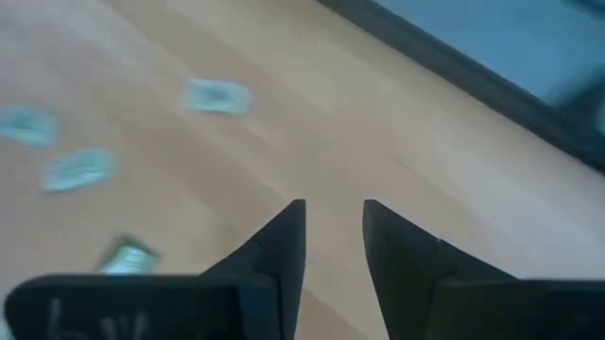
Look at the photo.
So how far away from us is the small packet near (217,95) in this picture (centimetres)? Just the number.
Answer:
31.4
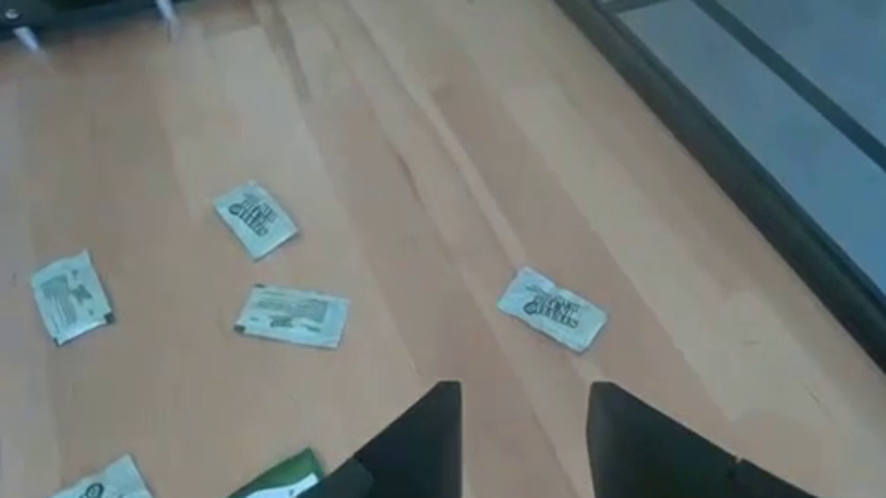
So how far away from us is the small packet near (547,307) in this picture (centimetres)? Just the number.
Answer:
35.7
